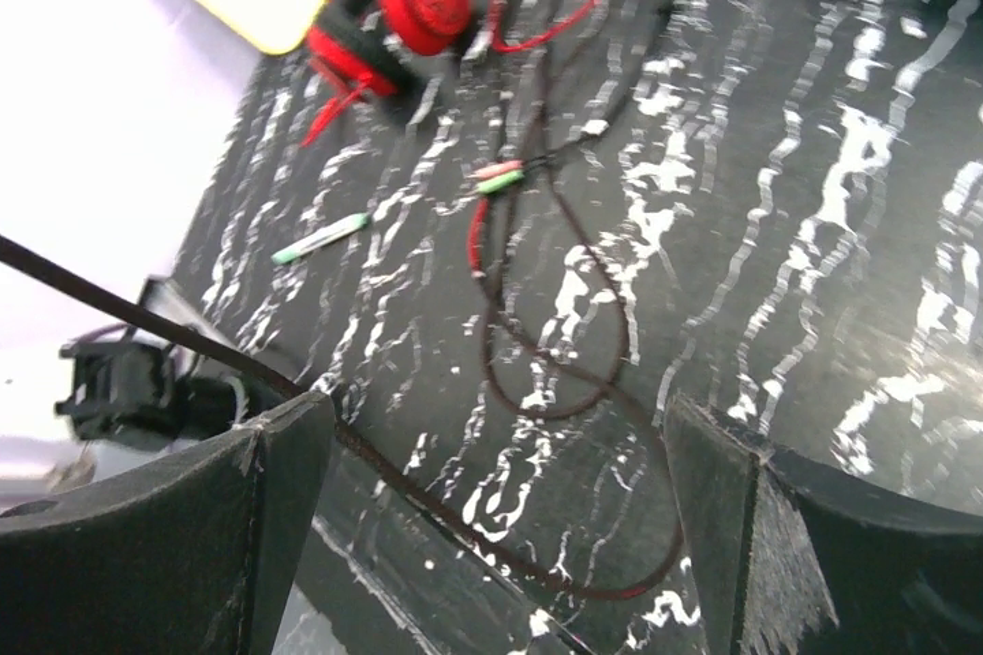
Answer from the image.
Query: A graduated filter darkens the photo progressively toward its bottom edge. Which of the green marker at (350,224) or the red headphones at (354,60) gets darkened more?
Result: The green marker
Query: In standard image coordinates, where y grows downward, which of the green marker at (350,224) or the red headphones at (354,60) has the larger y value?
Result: The green marker
